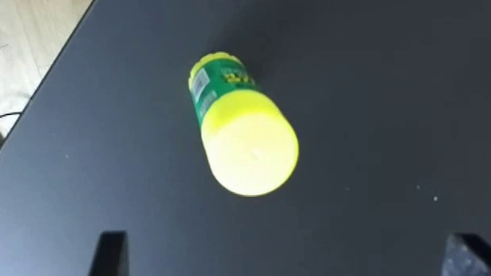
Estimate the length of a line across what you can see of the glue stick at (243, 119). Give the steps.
Real size: about 2.9 cm
Endpoints: (203, 149), (271, 100)
Size in pixels = sqrt((271 - 203)^2 + (149 - 100)^2) = 84 px
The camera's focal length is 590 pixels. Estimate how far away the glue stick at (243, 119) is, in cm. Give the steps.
Distance from the camera = focal length * real size / size in pixels = 590 * 2.9 / 84 = 20.4 cm
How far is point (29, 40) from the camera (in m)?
1.019
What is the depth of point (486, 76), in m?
0.308
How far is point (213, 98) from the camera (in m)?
0.225
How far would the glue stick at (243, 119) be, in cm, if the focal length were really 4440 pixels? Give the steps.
Distance from the camera = focal length * real size / size in pixels = 4440 * 2.9 / 84 = 153.3 cm
